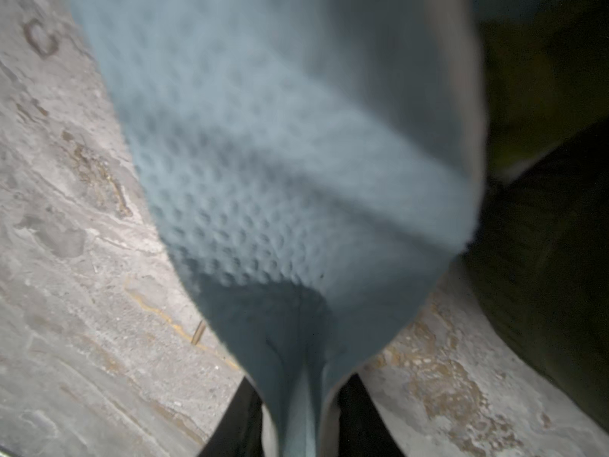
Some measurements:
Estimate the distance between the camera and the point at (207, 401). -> 14.3cm
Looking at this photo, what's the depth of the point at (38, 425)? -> 16.7cm
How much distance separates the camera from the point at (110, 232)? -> 11.9cm
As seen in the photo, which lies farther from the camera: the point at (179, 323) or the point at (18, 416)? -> The point at (18, 416)
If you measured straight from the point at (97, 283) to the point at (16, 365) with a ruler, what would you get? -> 8.9cm
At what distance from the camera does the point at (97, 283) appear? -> 12.9cm
